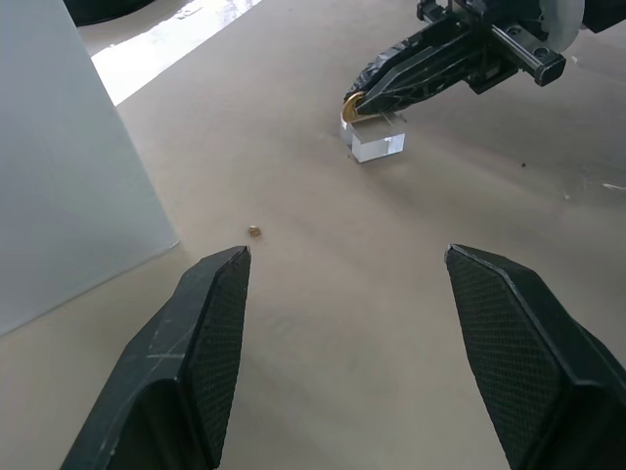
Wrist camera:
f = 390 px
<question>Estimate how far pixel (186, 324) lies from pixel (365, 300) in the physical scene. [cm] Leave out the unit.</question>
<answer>13.7</answer>
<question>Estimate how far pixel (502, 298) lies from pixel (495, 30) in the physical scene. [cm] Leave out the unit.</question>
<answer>17.2</answer>
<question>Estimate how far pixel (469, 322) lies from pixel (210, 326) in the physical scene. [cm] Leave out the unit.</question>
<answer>5.9</answer>
